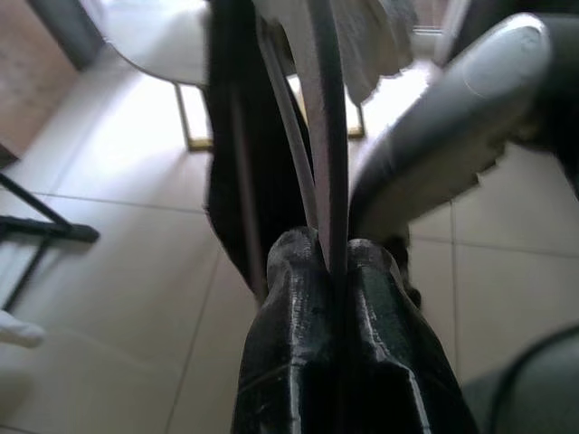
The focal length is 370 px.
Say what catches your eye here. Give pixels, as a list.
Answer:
- wire [325, 136]

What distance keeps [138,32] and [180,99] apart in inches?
14.30

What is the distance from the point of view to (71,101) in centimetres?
118.0

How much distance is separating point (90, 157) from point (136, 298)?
1.547 feet

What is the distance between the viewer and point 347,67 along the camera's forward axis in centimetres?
54.1

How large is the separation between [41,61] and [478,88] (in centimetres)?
124.5

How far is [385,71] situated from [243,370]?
62.2cm

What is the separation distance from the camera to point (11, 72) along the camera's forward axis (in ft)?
3.230

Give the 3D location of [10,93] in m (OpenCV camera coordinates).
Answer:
(-0.760, -0.342, 0.985)

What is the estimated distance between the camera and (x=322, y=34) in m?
0.065

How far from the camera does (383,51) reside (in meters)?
0.573

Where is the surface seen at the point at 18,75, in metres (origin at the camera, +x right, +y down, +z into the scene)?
(-0.754, -0.400, 1.006)

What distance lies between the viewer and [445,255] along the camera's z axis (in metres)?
0.830

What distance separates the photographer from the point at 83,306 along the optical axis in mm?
837

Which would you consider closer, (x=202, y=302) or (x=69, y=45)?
(x=202, y=302)

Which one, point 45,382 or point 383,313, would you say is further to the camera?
point 45,382

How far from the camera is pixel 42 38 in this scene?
1.081 m

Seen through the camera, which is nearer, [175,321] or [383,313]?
[383,313]
